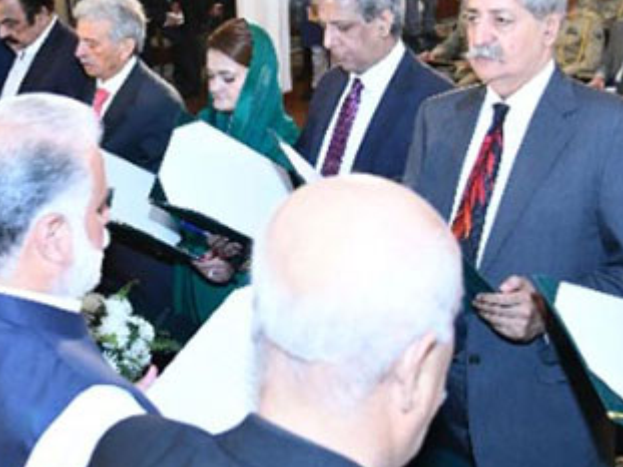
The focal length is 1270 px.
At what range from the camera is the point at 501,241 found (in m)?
2.67

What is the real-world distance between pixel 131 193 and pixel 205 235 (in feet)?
1.00

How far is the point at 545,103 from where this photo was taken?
2.68m

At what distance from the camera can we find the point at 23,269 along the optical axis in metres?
1.71

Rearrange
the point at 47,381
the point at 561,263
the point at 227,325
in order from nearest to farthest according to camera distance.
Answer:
the point at 47,381, the point at 227,325, the point at 561,263

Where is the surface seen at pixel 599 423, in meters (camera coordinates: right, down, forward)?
(0.62, 0.41, 2.78)

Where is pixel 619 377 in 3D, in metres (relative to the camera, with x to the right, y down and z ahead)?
(0.45, 0.21, 1.89)

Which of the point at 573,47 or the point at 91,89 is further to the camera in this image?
the point at 573,47

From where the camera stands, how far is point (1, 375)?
162 cm

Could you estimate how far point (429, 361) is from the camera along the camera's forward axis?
1267 mm

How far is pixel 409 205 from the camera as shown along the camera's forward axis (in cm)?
128

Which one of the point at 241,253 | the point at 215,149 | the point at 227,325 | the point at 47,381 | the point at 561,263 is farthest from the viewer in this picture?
the point at 241,253

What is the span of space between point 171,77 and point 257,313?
36.5 feet

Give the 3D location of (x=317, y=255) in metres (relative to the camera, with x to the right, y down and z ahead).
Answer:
(0.01, 0.02, 1.23)

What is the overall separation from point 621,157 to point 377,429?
1476mm

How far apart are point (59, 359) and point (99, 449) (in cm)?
32

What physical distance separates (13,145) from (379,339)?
0.72 m

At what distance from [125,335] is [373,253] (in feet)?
5.94

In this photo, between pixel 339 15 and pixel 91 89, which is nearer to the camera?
pixel 339 15

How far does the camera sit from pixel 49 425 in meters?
1.61

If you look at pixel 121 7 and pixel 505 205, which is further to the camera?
pixel 121 7

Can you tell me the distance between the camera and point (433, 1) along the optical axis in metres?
13.6

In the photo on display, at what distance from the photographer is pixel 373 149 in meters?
3.44
